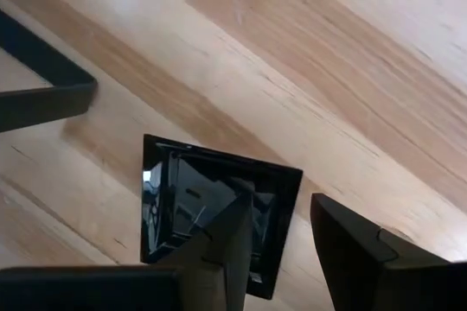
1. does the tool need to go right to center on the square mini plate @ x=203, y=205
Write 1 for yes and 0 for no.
0
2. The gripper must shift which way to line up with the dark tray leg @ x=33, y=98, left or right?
left
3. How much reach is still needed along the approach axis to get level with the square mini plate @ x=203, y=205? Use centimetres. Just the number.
2.0
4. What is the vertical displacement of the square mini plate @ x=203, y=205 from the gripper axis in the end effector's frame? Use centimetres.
down 1.2
